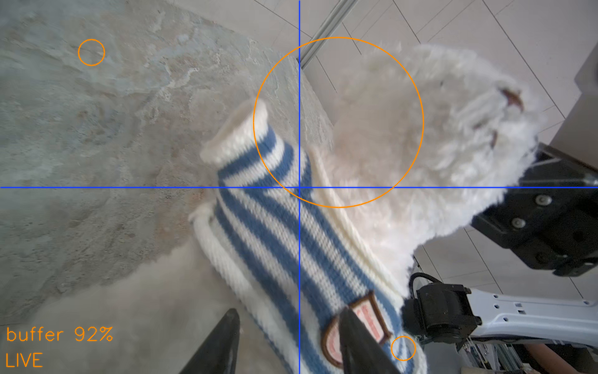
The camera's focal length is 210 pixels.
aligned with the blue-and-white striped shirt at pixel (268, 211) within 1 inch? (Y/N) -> N
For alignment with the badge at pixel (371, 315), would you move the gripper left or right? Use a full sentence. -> In this image, the badge at pixel (371, 315) sits on the gripper's right.
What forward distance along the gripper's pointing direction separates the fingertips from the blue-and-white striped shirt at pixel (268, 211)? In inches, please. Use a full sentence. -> Measured along the approach axis, the fingertips are short of the blue-and-white striped shirt at pixel (268, 211) by 1.1 inches.
